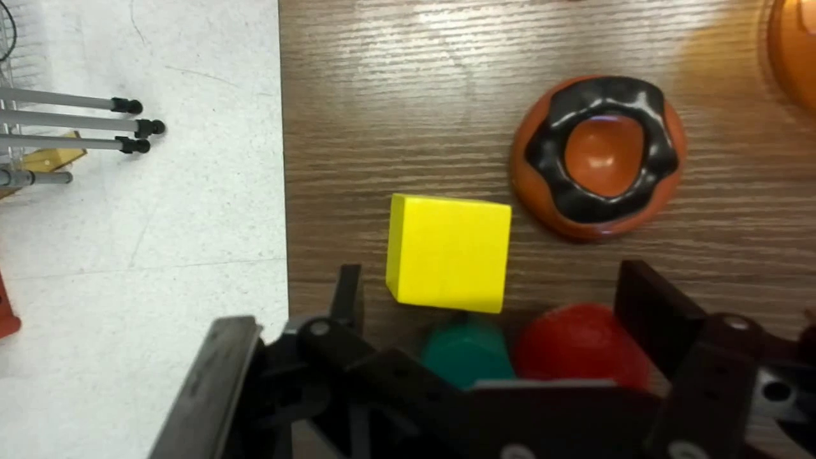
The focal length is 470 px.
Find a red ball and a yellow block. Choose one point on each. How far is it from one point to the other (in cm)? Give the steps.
Red ball: pixel (576, 345), depth ~ 16.1 cm
Yellow block: pixel (449, 233), depth ~ 17.0 cm
Difference across the image ~ 5.8 cm
Depth difference = 17.0 - 16.1 = 0.9 cm
Straight-line distance = sqrt(difference across the image**2 + depth difference**2) = sqrt(5.8**2 + 0.9**2) = 5.9 cm
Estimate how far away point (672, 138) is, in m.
0.159
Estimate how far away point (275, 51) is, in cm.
90.8
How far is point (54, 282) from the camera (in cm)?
100.0
